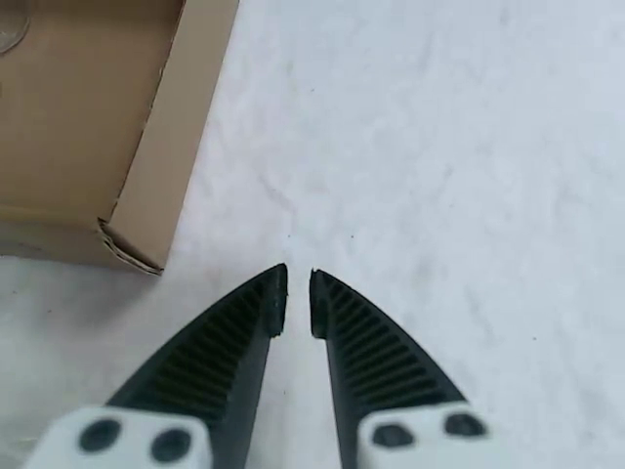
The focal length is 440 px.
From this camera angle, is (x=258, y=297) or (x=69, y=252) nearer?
(x=258, y=297)

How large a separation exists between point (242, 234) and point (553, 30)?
209mm

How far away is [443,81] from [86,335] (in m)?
0.213

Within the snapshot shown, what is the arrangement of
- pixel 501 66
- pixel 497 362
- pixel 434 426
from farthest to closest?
1. pixel 501 66
2. pixel 497 362
3. pixel 434 426

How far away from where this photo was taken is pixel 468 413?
3.11 inches

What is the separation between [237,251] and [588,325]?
0.499 feet

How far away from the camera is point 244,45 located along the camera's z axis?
25.3 centimetres

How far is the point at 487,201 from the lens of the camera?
20.7cm

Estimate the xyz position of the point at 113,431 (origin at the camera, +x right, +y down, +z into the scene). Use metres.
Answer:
(-0.036, 0.033, 0.075)

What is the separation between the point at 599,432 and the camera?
0.165m

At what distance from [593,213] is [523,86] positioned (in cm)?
7.8

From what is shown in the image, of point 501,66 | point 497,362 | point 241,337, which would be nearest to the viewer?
point 241,337

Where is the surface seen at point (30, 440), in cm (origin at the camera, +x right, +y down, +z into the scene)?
(-11.4, 8.0, 17.0)

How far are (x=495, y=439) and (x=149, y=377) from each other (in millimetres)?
67

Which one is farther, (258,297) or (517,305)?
(517,305)

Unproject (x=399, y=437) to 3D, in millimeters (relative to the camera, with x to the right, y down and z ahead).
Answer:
(13, 35, 76)

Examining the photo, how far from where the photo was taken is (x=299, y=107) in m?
0.234

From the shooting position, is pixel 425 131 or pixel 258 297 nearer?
pixel 258 297

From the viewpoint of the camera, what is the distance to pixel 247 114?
0.233 meters

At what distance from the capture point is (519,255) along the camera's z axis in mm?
195

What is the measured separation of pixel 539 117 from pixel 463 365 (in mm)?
134

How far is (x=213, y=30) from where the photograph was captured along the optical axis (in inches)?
8.57

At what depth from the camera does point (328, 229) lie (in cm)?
20.4
